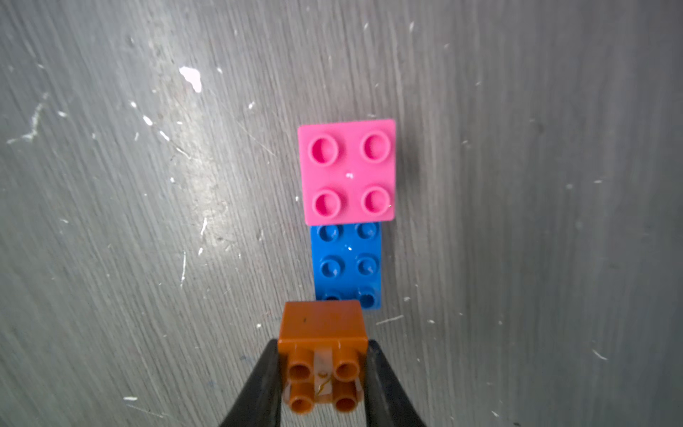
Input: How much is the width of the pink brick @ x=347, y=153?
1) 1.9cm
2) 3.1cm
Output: 2
